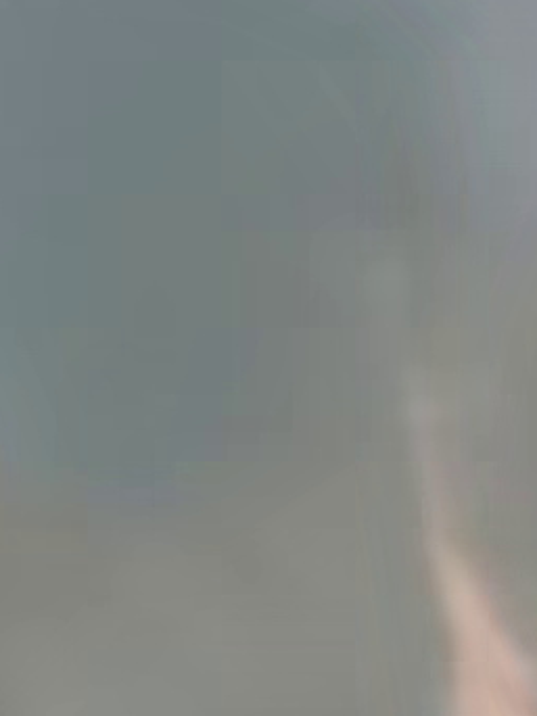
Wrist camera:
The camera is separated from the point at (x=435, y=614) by 0.11 metres.
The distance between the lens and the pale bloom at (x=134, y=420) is 0.11 metres.
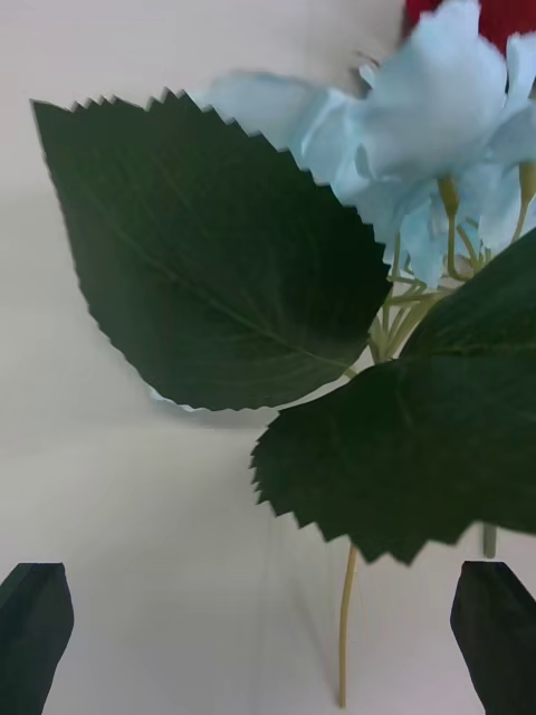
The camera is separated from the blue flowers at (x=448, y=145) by 0.08 metres.
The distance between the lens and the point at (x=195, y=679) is 0.19 metres.
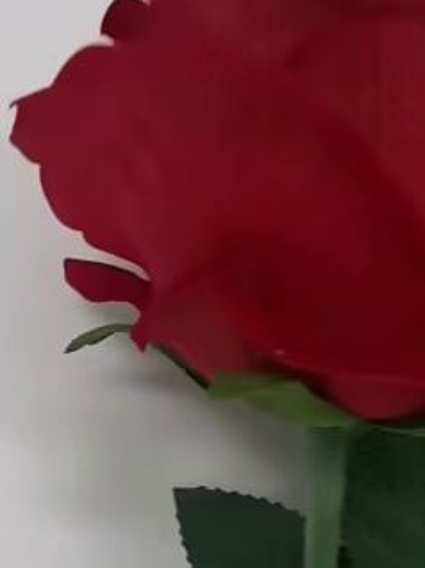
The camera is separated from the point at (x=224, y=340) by 0.09 metres.
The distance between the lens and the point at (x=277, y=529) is 0.14 metres.
